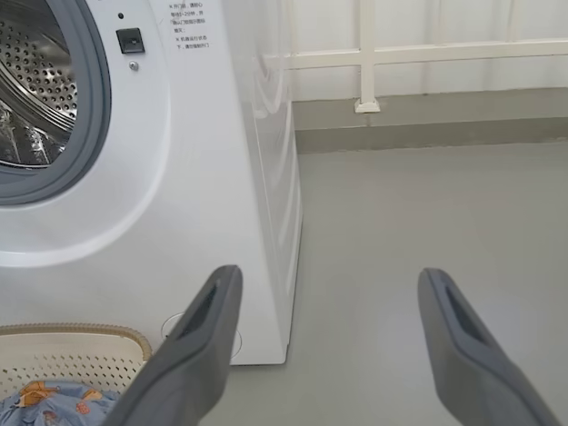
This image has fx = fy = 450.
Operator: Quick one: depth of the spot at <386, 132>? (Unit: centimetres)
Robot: 117.7 centimetres.
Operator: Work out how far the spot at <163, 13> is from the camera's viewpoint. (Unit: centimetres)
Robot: 37.8 centimetres.
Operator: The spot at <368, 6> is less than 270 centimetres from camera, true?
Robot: Yes.
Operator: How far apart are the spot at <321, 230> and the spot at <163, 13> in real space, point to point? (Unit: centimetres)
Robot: 60.0 centimetres.
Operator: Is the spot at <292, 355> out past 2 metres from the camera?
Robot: No.
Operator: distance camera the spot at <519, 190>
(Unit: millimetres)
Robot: 961 millimetres.
